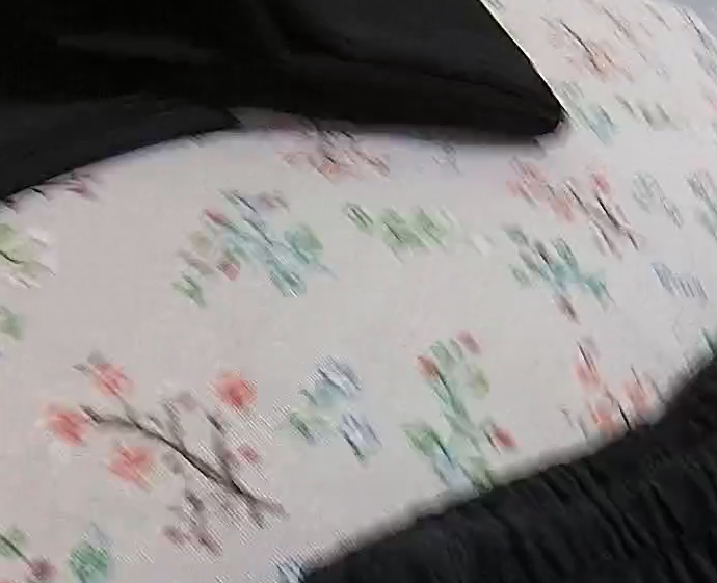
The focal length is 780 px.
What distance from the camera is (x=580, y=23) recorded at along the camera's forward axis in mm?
432

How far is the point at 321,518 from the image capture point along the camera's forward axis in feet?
0.568

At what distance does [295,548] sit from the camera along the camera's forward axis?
16.6 centimetres

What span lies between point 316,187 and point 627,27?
30.3 centimetres

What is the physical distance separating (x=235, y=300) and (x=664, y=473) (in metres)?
0.122

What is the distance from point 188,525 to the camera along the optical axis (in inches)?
6.41

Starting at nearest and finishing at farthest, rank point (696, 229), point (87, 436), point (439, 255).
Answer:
point (87, 436) → point (439, 255) → point (696, 229)

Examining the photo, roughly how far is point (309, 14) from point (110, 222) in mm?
96

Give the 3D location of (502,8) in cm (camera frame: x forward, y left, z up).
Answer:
(40.6, -7.5, 15.9)

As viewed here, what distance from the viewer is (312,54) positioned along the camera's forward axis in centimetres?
26.1

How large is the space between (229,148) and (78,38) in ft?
0.212

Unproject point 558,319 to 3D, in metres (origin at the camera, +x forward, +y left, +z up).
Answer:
(0.244, -0.063, -0.008)

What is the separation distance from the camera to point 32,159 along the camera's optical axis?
0.723ft

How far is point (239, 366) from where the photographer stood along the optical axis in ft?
0.647

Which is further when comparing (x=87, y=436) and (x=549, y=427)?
(x=549, y=427)

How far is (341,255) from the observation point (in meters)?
0.237

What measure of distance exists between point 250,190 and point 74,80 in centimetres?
7.0

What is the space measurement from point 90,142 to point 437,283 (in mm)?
118

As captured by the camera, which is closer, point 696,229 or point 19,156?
point 19,156

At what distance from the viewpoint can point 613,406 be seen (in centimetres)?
22.3

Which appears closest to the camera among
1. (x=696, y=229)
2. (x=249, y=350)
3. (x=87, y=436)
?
(x=87, y=436)

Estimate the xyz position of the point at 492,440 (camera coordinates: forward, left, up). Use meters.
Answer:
(0.202, -0.035, -0.039)

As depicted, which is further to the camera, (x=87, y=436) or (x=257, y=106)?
(x=257, y=106)
